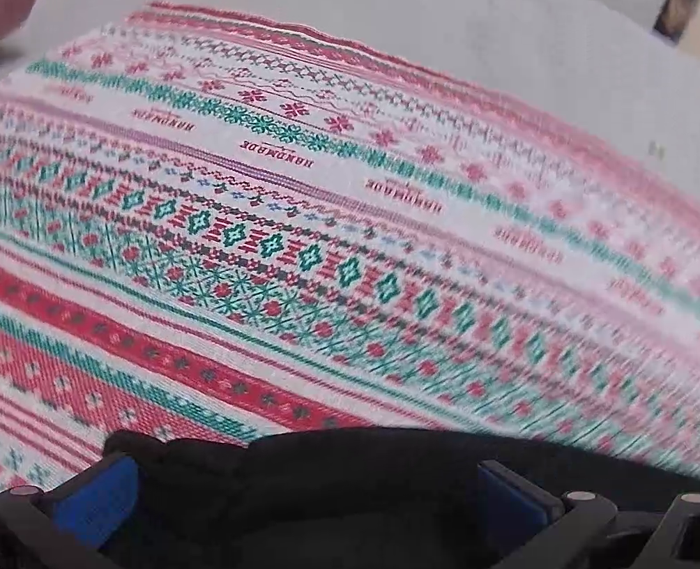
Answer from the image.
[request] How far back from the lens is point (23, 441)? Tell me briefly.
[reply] That's 14.5 cm.
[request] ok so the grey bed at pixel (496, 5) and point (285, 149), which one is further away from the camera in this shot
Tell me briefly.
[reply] The grey bed at pixel (496, 5) is farther.
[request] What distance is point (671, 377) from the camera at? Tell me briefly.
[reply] Approximately 23.7 cm.
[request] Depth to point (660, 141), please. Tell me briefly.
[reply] It's about 45.6 cm away.
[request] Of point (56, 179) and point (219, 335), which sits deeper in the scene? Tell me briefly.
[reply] Point (56, 179) is deeper.
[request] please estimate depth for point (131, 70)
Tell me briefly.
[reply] Approximately 30.4 cm.
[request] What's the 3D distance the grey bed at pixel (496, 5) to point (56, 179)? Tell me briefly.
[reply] It's about 61.2 cm.
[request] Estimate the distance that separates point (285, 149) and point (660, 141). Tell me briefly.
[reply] I'd say 40.5 cm.
